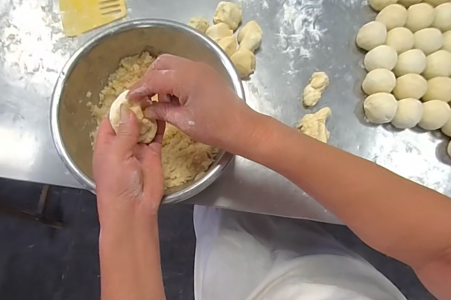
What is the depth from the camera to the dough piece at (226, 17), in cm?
45.5
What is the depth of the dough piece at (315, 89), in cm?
44.1
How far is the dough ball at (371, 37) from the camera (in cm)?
44.8
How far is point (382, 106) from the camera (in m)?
0.418
